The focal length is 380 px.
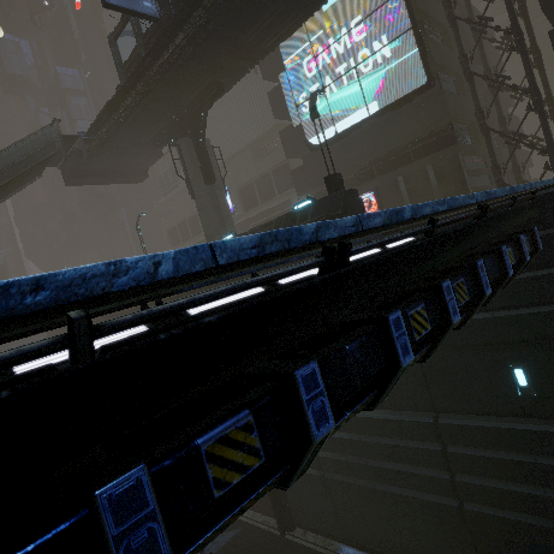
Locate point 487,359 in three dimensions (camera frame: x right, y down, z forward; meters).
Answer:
(6.06, 2.34, 10.57)

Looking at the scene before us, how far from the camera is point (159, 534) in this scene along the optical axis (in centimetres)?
201

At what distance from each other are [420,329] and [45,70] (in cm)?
8199

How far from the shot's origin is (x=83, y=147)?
26.5 m

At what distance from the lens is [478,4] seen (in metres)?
52.0

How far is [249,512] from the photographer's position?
21293 millimetres

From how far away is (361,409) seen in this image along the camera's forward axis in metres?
3.84

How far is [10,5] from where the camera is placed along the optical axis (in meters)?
65.1

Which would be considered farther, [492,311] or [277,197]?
[277,197]

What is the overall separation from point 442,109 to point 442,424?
16.0 metres

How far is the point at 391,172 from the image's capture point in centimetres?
2237

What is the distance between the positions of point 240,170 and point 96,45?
1476 inches

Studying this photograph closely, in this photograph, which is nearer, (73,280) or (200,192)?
(73,280)

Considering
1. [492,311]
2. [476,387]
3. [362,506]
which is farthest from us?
[362,506]

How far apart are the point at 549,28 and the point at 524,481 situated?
62281 millimetres

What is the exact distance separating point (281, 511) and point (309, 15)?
23.5 meters

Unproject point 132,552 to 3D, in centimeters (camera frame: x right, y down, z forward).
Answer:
(-65, 127, 193)

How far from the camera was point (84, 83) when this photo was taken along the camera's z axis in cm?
5773

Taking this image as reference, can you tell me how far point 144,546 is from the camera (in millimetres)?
1962

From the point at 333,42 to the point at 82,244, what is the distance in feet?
181

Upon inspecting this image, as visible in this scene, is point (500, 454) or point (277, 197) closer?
point (500, 454)

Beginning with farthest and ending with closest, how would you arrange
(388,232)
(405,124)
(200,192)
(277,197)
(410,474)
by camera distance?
(277,197), (200,192), (405,124), (410,474), (388,232)

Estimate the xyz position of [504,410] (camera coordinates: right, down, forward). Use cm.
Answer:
(652, 377, 1055)
